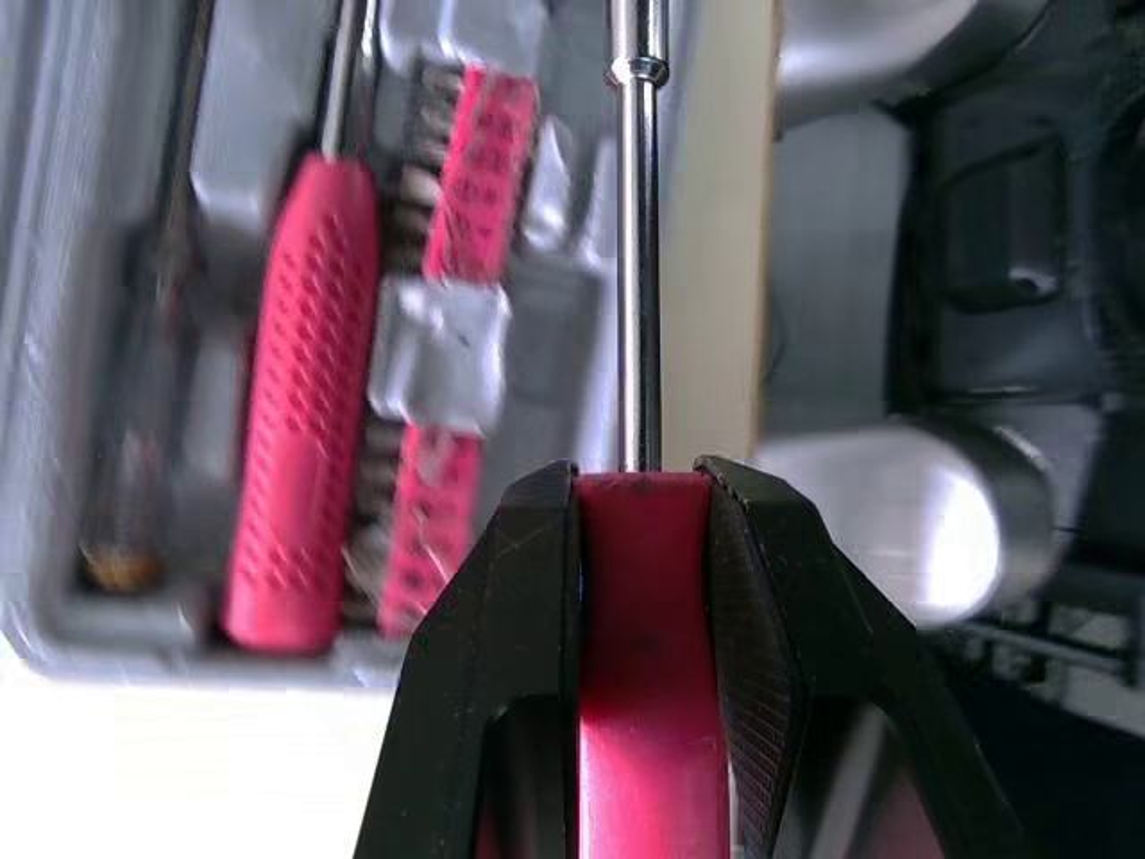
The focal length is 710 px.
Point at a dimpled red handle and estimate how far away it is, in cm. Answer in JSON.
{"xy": [319, 294], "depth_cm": 14.2}
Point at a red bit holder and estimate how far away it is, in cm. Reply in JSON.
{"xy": [471, 228], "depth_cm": 15.2}
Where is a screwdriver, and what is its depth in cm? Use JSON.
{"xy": [120, 535], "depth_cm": 13.8}
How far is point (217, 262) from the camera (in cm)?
14.5
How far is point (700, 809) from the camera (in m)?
0.08
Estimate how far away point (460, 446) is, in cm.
15.5
